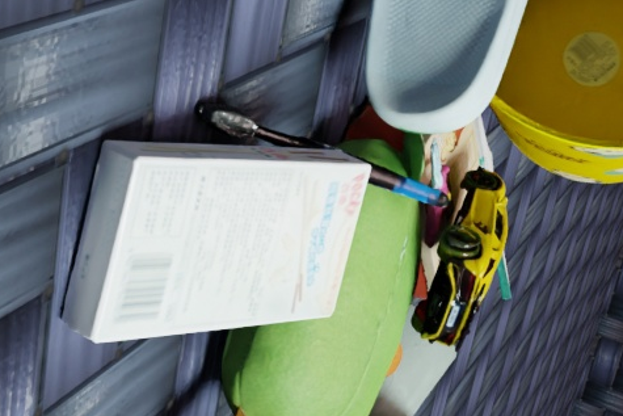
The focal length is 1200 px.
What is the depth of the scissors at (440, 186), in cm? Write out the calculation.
Opposite edges: (441, 137), (433, 247)
True size across the line of sight ≈ 6.7 cm
Apparent size = √((441 − 433)² + (247 − 137)²) = 110 px
Distance = focal length × true size / apparent size = 1200 × 6.7 / 110 = 73.1 cm
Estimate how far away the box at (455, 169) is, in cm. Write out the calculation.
Opposite edges: (349, 122), (426, 297)
True size across the line of sight ≈ 13.6 cm
Apparent size = √((426 − 349)² + (297 − 122)²) = 191 px
Distance = focal length × true size / apparent size = 1200 × 13.6 / 191 = 85.4 cm
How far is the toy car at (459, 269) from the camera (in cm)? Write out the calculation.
Opposite edges: (500, 175), (442, 344)
True size across the line of sight ≈ 11.4 cm
Apparent size = √((500 − 442)² + (344 − 175)²) = 179 px
Distance = focal length × true size / apparent size = 1200 × 11.4 / 179 = 76.4 cm
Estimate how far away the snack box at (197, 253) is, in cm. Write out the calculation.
Opposite edges: (80, 237), (352, 247)
True size across the line of sight ≈ 12.8 cm
Apparent size = √((352 − 80)² + (247 − 237)²) = 272 px
Distance = focal length × true size / apparent size = 1200 × 12.8 / 272 = 56.5 cm
